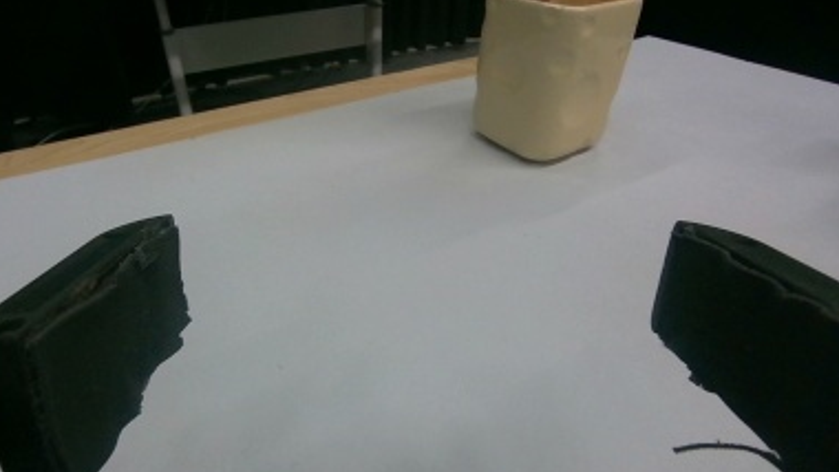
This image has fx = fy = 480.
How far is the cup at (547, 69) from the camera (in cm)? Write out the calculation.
True size ≈ 9.7 cm
Edge pixels: (480, 61), (618, 79)
Size in pixels = √((618 - 480)² + (79 - 61)²) = 139 px
Depth = focal length · true size / size in pixels = 480 · 9.7 / 139 = 33.5 cm
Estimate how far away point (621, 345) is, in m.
0.220
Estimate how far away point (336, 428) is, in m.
0.187
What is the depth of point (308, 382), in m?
0.204
